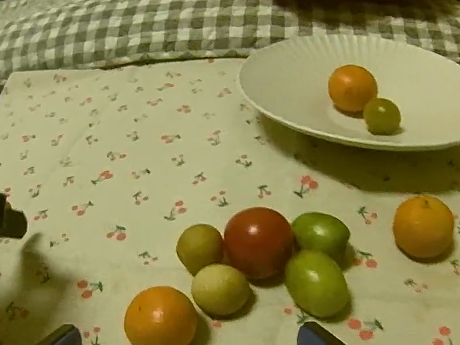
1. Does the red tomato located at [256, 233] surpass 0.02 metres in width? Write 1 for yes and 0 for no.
1
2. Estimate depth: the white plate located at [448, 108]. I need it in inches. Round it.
11 inches
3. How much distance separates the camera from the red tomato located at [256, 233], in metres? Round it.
0.20 metres
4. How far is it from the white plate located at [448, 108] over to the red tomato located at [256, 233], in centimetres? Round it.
22 centimetres
